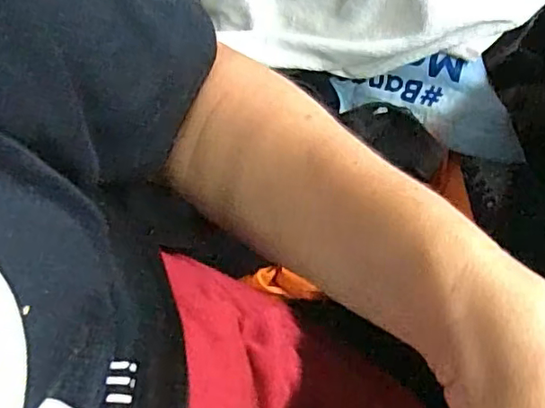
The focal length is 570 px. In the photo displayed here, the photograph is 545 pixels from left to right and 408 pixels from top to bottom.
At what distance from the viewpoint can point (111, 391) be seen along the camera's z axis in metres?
0.281

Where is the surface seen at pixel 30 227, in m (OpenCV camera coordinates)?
(-0.086, 0.006, 0.230)

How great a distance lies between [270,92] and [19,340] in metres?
0.142

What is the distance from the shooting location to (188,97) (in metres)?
0.291

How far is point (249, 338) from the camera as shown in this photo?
43.5 centimetres

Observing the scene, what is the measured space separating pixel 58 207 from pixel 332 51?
35.5cm

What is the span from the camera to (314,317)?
1.688 feet

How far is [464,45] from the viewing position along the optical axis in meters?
0.494

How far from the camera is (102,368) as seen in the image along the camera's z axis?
0.262m

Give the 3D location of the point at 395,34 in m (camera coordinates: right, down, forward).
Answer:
(0.116, -0.160, 0.508)

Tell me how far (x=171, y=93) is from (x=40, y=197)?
78mm

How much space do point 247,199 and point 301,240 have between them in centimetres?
3.7

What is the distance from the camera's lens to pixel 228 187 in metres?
0.279

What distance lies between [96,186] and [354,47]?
33.4 cm

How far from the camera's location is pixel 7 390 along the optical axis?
0.223 m

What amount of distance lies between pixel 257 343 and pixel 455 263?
0.893 ft

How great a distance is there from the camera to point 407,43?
1.616ft

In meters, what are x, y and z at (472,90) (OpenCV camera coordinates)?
(0.190, -0.107, 0.509)
